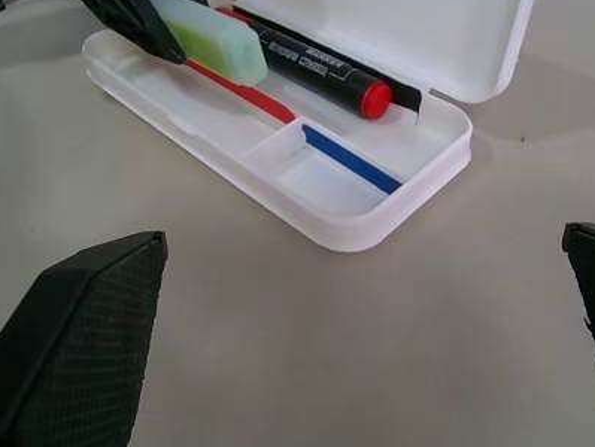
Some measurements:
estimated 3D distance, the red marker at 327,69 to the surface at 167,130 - 8.0 cm
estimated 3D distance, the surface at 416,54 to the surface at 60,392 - 23.4 cm
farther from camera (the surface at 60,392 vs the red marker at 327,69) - the red marker at 327,69
